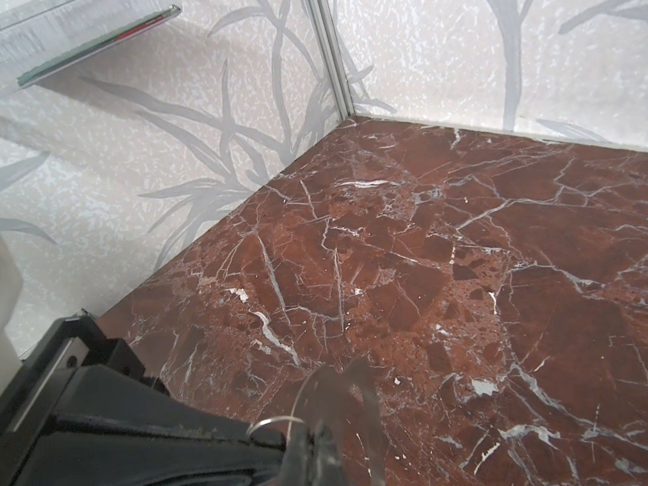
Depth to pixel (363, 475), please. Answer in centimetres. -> Roughly 28.8 centimetres.
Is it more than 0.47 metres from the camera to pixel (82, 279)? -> Yes.
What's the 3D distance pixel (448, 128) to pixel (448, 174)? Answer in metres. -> Roughly 0.137 metres.
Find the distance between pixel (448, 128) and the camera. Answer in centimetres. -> Roughly 62.7 centimetres.
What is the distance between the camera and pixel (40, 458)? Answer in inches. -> Roughly 3.7 inches.
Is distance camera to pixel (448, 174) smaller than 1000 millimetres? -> Yes.
